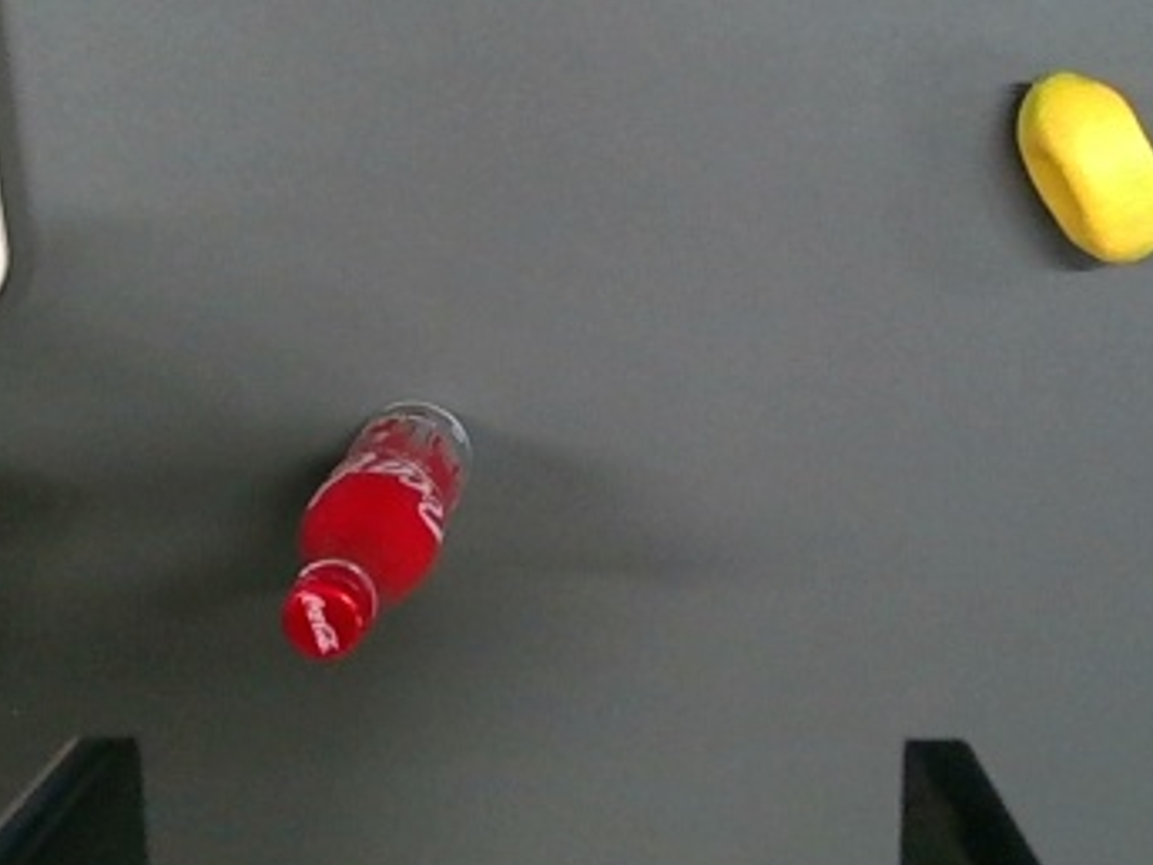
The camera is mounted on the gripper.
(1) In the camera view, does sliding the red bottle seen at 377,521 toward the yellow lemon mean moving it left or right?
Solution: Right
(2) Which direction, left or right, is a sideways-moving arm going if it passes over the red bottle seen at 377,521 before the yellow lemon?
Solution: Right
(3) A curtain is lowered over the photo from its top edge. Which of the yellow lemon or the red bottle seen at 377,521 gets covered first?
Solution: The yellow lemon
